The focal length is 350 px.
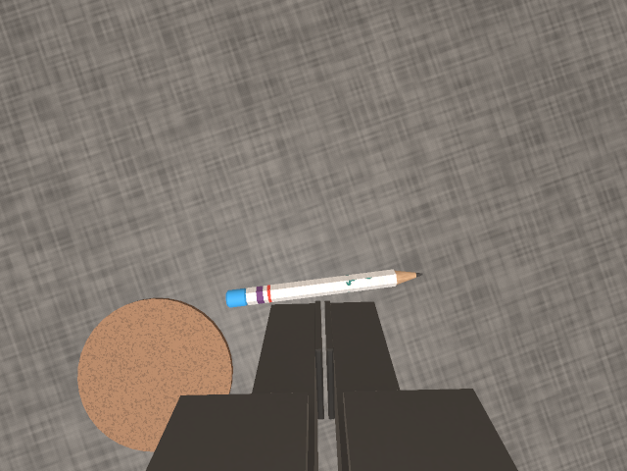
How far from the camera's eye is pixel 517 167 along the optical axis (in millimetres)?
216

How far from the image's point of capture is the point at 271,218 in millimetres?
211

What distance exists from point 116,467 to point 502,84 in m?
0.33

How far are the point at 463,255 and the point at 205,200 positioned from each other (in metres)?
0.16

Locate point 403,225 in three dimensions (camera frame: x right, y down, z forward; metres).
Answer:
(0.055, -0.006, 0.213)

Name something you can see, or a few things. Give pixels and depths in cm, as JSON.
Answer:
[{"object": "pencil", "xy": [316, 287], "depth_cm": 20.1}, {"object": "coaster", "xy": [150, 368], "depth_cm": 20.3}]

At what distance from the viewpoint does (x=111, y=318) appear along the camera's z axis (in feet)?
0.67

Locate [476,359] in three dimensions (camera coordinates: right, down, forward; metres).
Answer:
(0.101, 0.077, 0.214)

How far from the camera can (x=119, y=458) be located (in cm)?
20.6

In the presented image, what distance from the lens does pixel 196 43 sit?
210 millimetres

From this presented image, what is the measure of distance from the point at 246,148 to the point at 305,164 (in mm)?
37

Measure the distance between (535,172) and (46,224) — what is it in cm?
30.0

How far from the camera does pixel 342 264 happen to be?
0.21 meters

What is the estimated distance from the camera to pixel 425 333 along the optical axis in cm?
21.3

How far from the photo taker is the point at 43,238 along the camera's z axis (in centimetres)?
20.6
